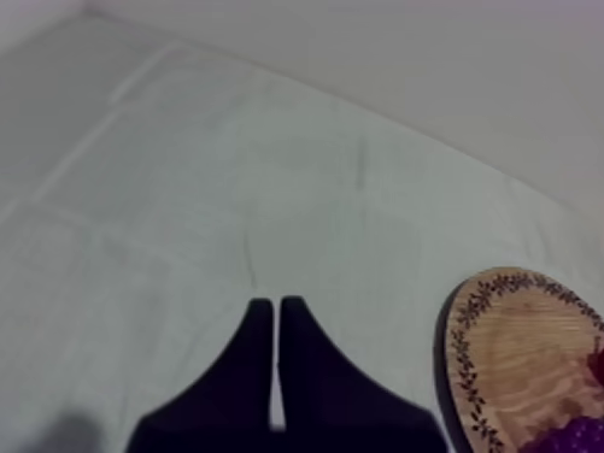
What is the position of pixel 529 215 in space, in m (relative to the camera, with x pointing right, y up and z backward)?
(0.328, 0.017, -0.614)

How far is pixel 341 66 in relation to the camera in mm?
639

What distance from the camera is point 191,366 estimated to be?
300 millimetres

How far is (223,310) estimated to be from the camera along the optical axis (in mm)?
343

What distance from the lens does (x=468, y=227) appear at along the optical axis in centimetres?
53.1

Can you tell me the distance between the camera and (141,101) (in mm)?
509

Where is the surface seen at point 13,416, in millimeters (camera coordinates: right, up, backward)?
(-176, -118, -230)

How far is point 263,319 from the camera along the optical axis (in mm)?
112

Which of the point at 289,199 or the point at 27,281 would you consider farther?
the point at 289,199

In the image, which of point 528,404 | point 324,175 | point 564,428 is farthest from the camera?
point 324,175

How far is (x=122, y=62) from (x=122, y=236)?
0.317m

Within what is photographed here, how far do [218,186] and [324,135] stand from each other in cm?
18.3

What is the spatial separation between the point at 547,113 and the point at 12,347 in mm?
706

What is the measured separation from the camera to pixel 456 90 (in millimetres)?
623

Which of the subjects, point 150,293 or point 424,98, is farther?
point 424,98

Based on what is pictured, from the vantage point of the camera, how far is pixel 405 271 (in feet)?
1.436

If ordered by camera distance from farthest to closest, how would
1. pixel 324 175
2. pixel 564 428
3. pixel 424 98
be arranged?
pixel 424 98, pixel 324 175, pixel 564 428

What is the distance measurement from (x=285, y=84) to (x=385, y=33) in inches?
6.29

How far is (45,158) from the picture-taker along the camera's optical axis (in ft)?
1.306

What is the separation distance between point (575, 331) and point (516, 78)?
1.167 ft

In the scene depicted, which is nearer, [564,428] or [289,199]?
[564,428]

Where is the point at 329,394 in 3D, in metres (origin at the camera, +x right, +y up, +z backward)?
(0.005, -0.028, -0.075)

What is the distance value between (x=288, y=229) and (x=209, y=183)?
3.52 inches
